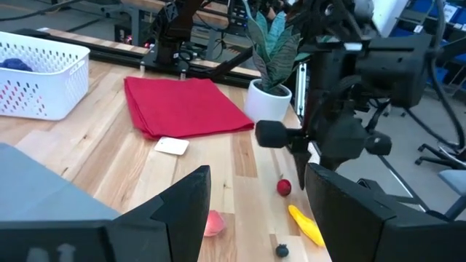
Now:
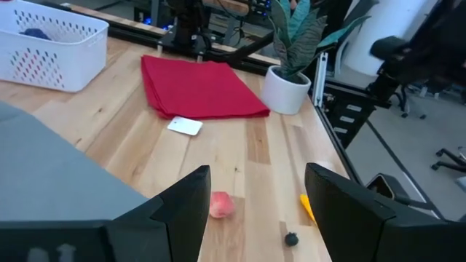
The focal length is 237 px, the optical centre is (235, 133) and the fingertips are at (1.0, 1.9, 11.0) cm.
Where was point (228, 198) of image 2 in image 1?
[217, 215]
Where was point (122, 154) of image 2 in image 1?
[110, 180]
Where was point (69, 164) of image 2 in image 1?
[56, 193]
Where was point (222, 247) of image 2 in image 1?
out of view
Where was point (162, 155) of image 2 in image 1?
[150, 177]
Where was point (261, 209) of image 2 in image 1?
[251, 224]
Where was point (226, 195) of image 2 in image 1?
[216, 213]
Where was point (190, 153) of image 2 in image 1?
[178, 173]
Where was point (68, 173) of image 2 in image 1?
[55, 204]
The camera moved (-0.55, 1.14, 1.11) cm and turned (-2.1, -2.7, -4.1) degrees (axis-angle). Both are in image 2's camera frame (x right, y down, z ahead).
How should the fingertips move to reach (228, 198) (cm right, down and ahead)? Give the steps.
In image 1: (217, 215)
Lens distortion: small
With the camera's turn undone = (217, 215) rotated by (2.1, 2.7, 4.1) degrees = (223, 204)
Disparity in y = 204 - 198 = 6 px, too small to triangulate
Depth ~ 27.0 cm
Right of the camera = (x - centre x) * depth / focal length = (228 - 235) * 27.0 / 237 = -0.8 cm
Down from the camera = (y - centre y) * depth / focal length = (198 - 133) * 27.0 / 237 = 7.4 cm
From the fingertips = (right, down, depth) - fingertips = (-0.8, 7.4, 27.0) - (1.0, 1.9, 11.0) = (-1.8, 5.5, 16.0) cm
Between the fingers? no
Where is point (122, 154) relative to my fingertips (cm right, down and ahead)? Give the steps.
In image 1: (110, 180)
Lens distortion: small
With the camera's turn undone = (110, 180) rotated by (2.1, 2.7, 4.1) degrees = (122, 162)
Disparity in y = 162 - 154 = 8 px, too small to triangulate
Depth ~ 31.0 cm
Right of the camera = (x - centre x) * depth / focal length = (122 - 235) * 31.0 / 237 = -14.8 cm
Down from the camera = (y - centre y) * depth / focal length = (154 - 133) * 31.0 / 237 = 2.7 cm
From the fingertips = (right, down, depth) - fingertips = (-14.8, 2.7, 31.0) - (1.0, 1.9, 11.0) = (-15.8, 0.8, 20.0) cm
Between the fingers? no
